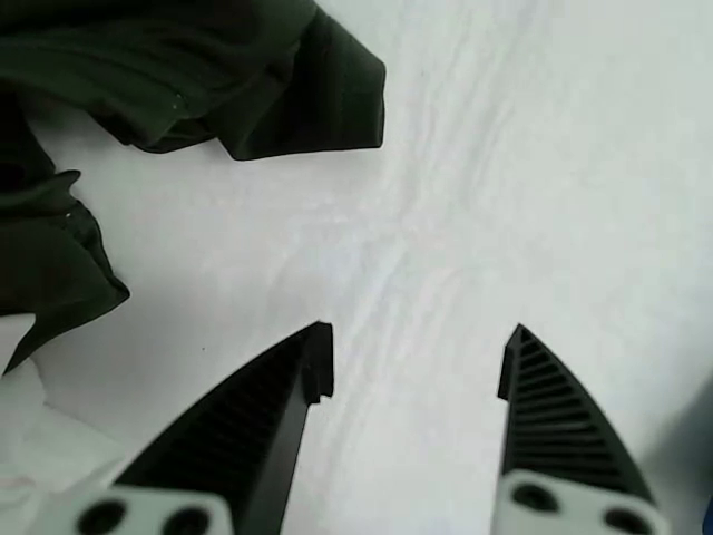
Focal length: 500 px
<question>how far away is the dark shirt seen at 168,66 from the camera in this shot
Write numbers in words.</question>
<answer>Five inches.</answer>
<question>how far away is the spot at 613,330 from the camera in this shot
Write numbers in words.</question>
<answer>Eight inches.</answer>
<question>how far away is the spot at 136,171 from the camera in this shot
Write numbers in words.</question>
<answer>Seven inches.</answer>
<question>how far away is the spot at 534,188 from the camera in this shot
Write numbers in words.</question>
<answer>Seven inches.</answer>
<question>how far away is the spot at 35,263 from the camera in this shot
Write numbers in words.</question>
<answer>Six inches.</answer>
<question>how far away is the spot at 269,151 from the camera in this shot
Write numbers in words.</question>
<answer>Six inches.</answer>
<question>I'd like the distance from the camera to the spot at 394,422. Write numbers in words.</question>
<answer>Eight inches.</answer>
